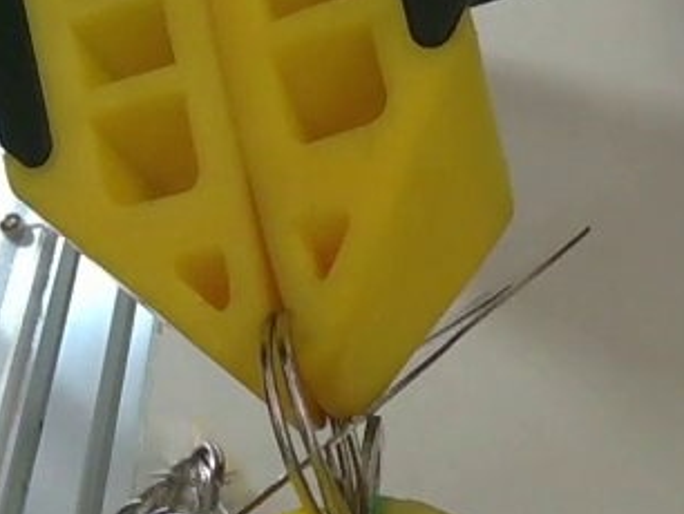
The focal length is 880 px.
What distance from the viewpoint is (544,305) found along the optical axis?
35.0cm

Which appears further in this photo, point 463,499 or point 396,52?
point 463,499

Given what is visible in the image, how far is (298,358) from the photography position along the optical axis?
0.08 metres

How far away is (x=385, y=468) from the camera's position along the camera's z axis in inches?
12.56

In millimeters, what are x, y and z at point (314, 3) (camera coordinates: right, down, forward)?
(-3, -27, 93)

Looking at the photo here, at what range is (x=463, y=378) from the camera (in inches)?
13.24

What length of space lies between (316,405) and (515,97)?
35.4 cm

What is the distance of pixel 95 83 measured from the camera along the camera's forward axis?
93 millimetres

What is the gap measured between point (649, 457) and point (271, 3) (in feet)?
0.88

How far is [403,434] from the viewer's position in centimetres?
32.6

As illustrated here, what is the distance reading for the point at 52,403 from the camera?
34.9 centimetres

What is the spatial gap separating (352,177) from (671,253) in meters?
0.30

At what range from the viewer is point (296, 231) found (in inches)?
3.31

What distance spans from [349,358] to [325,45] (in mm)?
31

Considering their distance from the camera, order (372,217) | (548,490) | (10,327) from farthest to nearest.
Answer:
(10,327)
(548,490)
(372,217)

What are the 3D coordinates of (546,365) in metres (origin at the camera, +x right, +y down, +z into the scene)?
(0.078, 0.041, 0.336)

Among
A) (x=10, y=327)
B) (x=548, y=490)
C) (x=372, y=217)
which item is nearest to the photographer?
(x=372, y=217)

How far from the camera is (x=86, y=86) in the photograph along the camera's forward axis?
92mm

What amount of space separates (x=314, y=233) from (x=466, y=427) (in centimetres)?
25.4

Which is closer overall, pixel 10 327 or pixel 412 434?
pixel 412 434

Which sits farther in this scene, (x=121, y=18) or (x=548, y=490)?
(x=548, y=490)

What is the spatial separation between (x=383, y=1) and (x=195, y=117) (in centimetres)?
2.2

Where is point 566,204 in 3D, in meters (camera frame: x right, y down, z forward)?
(0.097, -0.023, 0.377)
